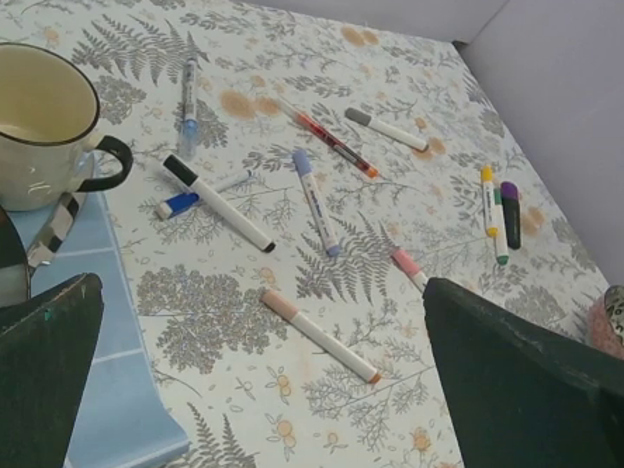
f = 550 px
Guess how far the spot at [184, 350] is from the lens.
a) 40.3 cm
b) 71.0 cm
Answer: a)
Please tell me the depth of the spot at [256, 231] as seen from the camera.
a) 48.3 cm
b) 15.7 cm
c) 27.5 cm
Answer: a)
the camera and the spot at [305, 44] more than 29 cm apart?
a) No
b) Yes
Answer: b)
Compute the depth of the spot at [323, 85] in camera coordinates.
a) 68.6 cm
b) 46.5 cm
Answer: a)
